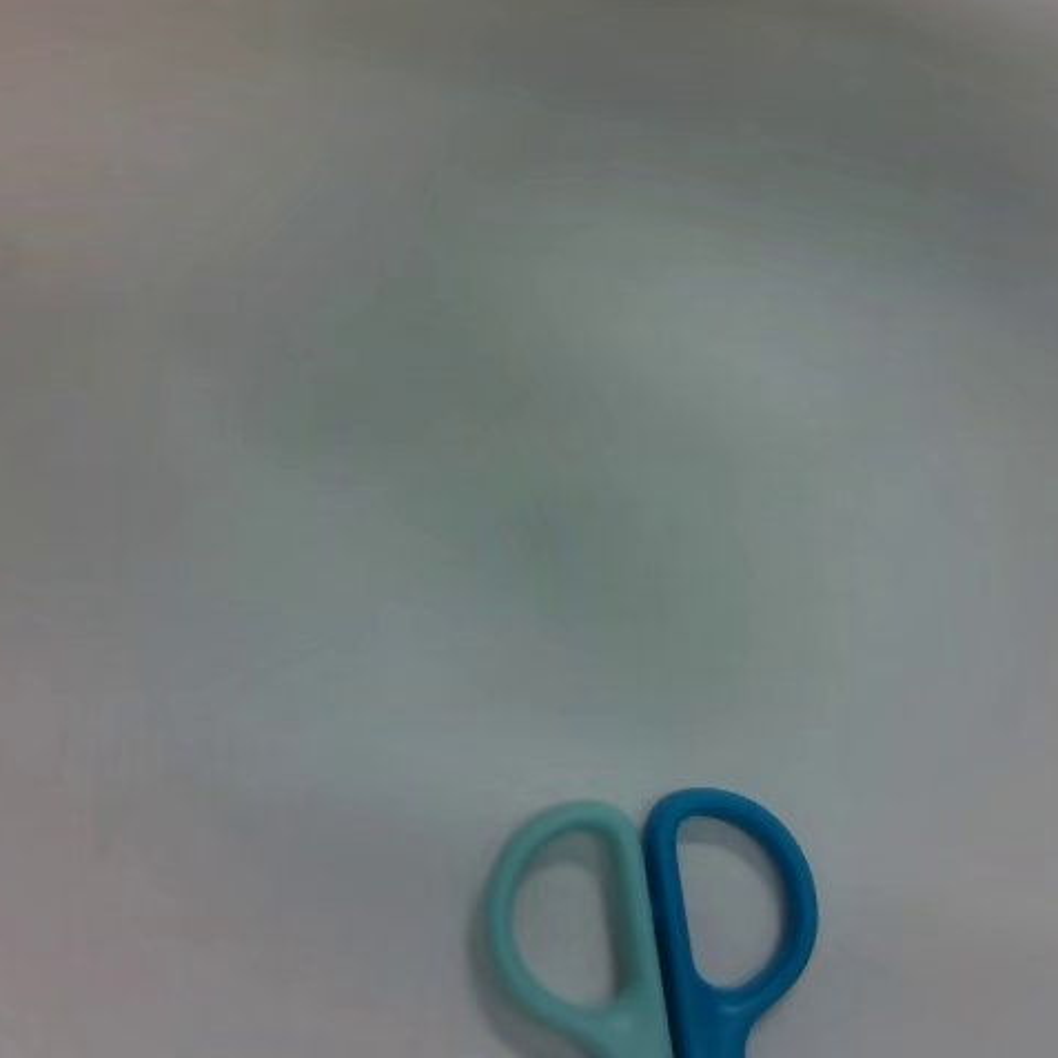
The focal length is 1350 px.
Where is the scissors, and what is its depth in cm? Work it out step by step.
Position in the image: (666, 1012)
Edge pixels: (486, 923), (817, 923)
Size in the image = 817 - 486 = 331 px
True size ≈ 5.2 cm
Depth = focal length · true size / size in the image = 1350 · 5.2 / 331 = 21.2 cm
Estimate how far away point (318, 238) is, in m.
0.24
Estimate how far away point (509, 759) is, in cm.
22.3
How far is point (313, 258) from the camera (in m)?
0.24
